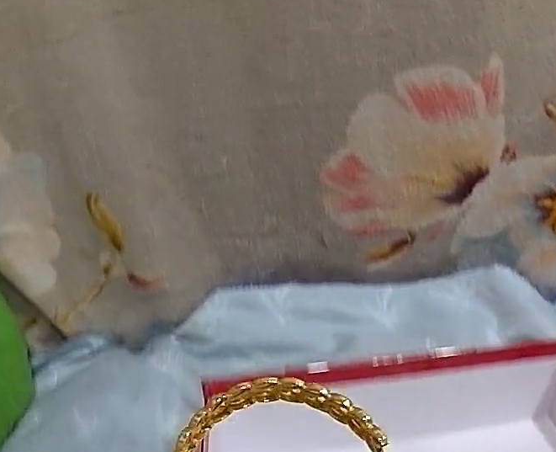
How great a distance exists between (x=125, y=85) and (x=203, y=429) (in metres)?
0.38

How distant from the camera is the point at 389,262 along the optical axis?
0.54 metres

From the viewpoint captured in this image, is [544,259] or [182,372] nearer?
[182,372]

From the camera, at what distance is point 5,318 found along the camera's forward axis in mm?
502

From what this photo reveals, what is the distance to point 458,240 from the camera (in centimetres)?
53.0

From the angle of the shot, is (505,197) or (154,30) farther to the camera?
(505,197)

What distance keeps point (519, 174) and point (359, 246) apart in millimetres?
183

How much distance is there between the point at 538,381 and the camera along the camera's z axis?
414 mm

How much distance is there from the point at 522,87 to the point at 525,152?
70 mm

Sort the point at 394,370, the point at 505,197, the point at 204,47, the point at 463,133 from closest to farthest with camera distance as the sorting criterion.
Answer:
the point at 394,370 < the point at 204,47 < the point at 463,133 < the point at 505,197

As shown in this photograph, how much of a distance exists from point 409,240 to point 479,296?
95 mm

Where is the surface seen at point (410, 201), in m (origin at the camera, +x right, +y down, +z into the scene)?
(0.129, -0.027, 0.502)

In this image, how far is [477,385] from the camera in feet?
1.34

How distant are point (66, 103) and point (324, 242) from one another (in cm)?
28.8

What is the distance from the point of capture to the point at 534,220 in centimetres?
50.8

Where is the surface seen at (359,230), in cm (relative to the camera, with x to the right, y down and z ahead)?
(8.2, 0.3, 52.4)

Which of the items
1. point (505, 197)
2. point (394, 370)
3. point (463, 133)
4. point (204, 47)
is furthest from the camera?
point (505, 197)

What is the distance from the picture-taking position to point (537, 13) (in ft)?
1.30

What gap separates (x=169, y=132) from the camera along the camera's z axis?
0.46 meters

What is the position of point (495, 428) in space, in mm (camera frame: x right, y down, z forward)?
(205, 179, 424)

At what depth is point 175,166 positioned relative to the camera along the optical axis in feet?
1.57

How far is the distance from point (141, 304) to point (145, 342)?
0.161ft

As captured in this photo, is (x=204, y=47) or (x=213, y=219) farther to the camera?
(x=213, y=219)
